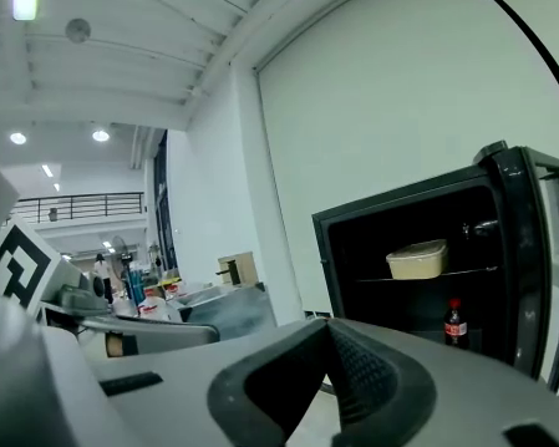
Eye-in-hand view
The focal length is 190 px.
Query: I want to know how far the spot at pixel (233,243) is from the camera. Use millimeters. A rough figure will do. Write numbers in words.
Result: one thousand four hundred sixty-seven millimetres
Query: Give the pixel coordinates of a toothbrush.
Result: not in view
Query: Tell me whether the spot at pixel (222,323) is closer to the camera than the spot at pixel (264,296). Yes or no?
Result: yes
Query: Find the cola bottle and give the pixel.
Result: (453,321)
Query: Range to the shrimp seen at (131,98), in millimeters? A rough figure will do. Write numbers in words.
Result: no shrimp visible
